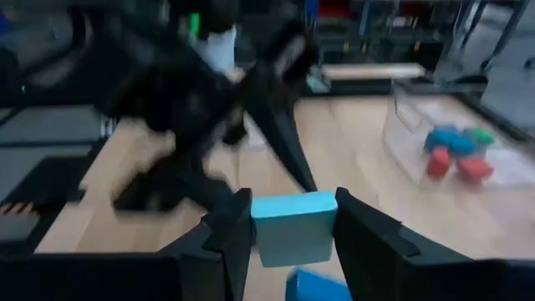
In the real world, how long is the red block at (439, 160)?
49 mm.
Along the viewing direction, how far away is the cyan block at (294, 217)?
88 mm.
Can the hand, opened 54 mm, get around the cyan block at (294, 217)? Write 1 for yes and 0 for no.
1
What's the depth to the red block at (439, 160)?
388 mm.
